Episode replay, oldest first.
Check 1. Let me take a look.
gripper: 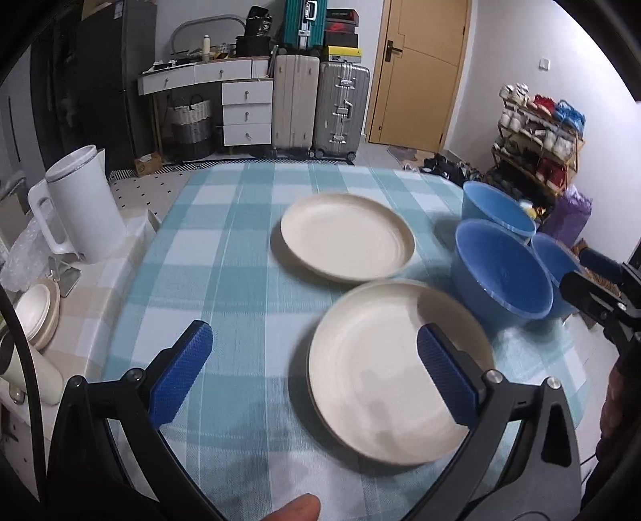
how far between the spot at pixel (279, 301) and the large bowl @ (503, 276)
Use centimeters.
39.7
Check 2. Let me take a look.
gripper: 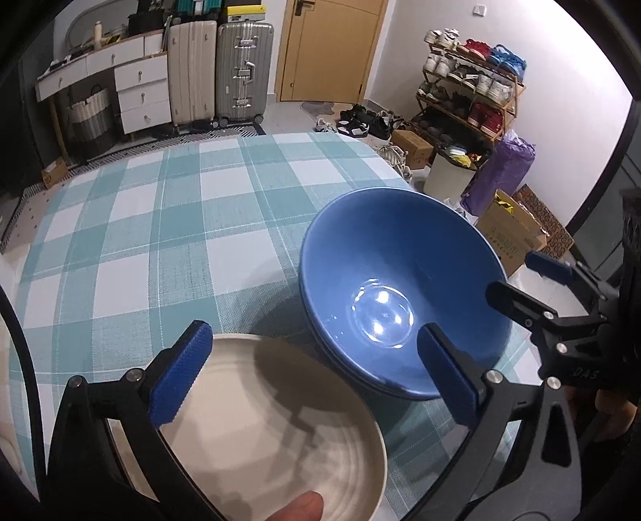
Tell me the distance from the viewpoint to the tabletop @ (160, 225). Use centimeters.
34.4
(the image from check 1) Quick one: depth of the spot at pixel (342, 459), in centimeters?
18.3
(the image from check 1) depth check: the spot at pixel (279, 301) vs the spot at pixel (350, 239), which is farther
spot at pixel (350, 239)
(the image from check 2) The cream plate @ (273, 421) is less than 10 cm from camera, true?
nope
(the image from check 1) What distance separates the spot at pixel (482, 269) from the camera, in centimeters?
36.5
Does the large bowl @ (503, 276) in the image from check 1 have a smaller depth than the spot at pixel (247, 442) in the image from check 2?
nope
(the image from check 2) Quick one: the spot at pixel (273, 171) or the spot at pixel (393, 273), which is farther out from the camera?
spot at pixel (273, 171)
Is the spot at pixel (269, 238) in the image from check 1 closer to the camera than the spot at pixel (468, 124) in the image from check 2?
yep
